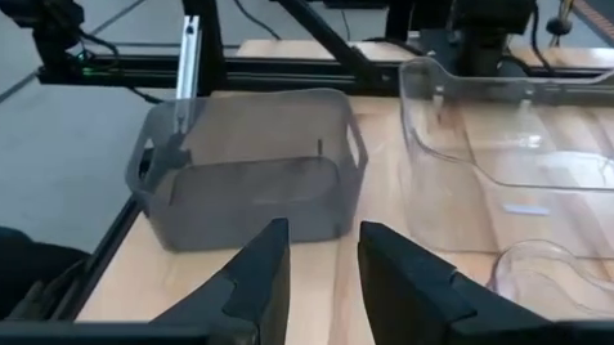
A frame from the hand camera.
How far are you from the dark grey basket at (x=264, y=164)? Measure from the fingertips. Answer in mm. 350
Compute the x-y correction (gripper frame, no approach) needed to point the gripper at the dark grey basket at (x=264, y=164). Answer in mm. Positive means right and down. -39, 107
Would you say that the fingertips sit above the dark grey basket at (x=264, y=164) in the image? no
